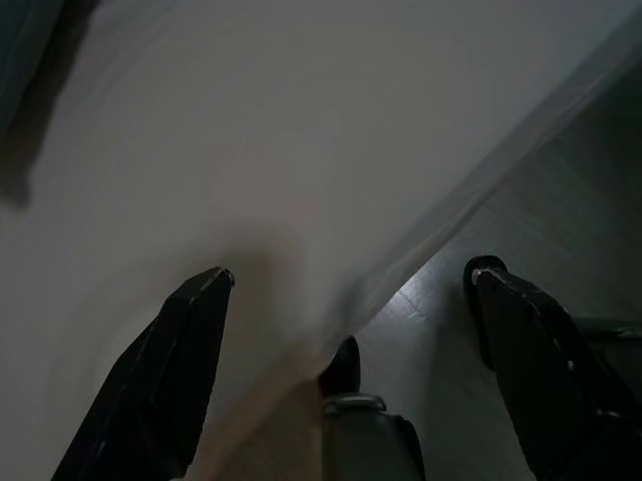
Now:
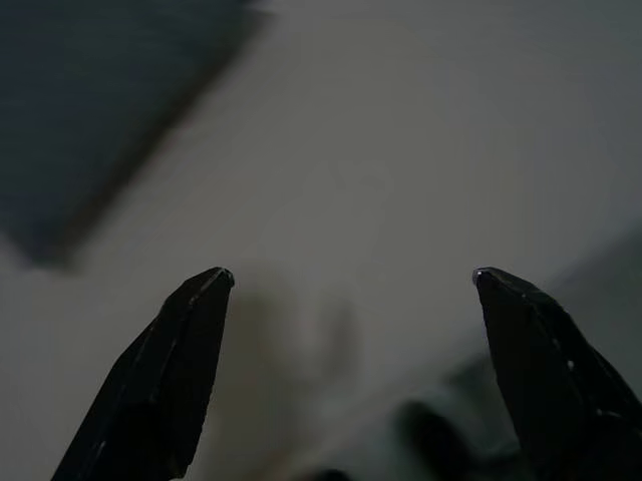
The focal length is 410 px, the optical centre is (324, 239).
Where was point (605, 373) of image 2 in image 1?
on the gripper
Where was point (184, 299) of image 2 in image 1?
on the gripper
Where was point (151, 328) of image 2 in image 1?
on the gripper
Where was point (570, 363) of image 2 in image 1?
on the gripper
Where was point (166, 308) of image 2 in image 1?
on the gripper
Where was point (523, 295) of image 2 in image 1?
on the gripper
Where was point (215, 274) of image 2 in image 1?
on the gripper
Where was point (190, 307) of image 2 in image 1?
on the gripper
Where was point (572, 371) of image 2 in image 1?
on the gripper
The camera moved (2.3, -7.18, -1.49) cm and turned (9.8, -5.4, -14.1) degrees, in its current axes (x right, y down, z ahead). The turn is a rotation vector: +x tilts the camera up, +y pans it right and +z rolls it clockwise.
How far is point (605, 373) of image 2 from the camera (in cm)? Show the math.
Same point in image 1: it moves with the camera, so can't triangulate
Estimated depth ~ 7.0 cm
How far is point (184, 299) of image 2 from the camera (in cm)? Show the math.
Same point in image 1: it moves with the camera, so can't triangulate
Estimated depth ~ 8.6 cm
